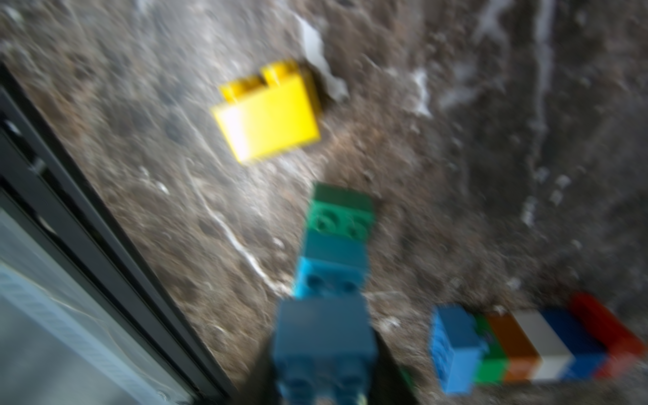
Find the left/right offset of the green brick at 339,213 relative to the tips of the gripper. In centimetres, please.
right by 0.8 cm
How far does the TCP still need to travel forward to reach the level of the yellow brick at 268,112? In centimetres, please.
1.8 cm
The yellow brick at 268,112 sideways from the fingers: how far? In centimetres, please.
left by 1.8 cm
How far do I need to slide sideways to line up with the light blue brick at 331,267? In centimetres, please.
right by 0.4 cm
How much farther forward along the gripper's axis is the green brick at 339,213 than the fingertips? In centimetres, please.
3.3 cm
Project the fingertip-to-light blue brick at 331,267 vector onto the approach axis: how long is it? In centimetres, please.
1.7 cm
